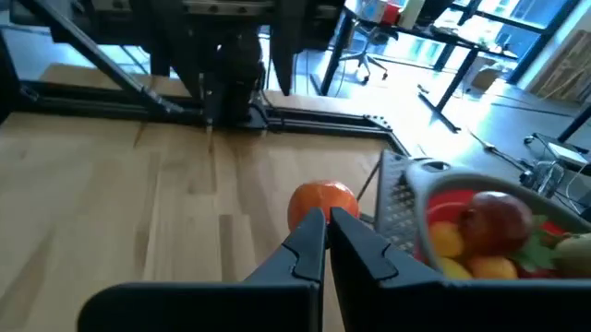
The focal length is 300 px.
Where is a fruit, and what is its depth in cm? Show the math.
Location: (325, 195)
Opposite edges: (288, 208), (354, 196)
Span in pixels = sqrt((354 - 288)**2 + (208 - 196)**2) = 67 px
Real span ~ 2.8 cm
Depth = focal length * real span / span in pixels = 300 * 2.8 / 67 = 12.5 cm
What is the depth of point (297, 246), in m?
0.073
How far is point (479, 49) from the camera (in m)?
2.612
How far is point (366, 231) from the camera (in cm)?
8.2
